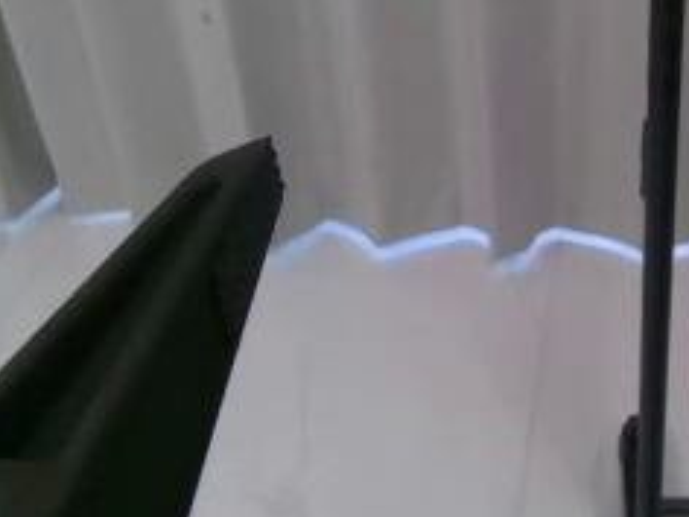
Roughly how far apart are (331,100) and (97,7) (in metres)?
0.342

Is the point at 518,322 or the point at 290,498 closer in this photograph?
the point at 290,498

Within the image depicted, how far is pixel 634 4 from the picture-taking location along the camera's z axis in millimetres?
1240

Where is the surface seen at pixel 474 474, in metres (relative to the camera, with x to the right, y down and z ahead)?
(0.151, 0.246, 1.096)

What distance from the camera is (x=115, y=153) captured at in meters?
1.544

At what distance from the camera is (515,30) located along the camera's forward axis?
1.299 meters

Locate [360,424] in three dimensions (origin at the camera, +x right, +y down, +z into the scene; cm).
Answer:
(2.6, 20.1, 119.0)

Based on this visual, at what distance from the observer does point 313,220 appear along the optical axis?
1551mm

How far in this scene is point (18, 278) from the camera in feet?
5.035

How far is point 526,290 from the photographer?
137.1 centimetres

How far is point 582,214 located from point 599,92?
21.0 cm

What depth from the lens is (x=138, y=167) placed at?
154.6cm

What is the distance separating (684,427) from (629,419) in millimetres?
75

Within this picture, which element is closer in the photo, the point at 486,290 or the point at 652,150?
the point at 652,150

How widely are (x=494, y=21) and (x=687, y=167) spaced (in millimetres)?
363

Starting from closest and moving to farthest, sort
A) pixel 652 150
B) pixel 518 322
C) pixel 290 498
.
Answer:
pixel 652 150
pixel 290 498
pixel 518 322

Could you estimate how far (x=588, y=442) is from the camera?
111.3cm

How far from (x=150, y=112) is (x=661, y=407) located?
0.947m

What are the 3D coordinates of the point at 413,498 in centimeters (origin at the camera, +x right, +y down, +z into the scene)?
(8.1, 26.5, 108.1)

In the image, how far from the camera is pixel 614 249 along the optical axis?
141.4cm

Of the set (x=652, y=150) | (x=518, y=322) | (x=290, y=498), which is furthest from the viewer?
(x=518, y=322)

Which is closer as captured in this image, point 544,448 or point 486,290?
point 544,448

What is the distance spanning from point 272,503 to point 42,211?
0.780 meters
